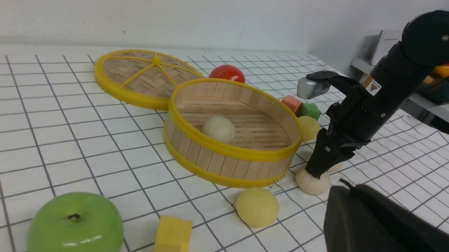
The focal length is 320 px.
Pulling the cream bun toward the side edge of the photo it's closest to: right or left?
right
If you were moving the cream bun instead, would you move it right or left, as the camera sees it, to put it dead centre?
left
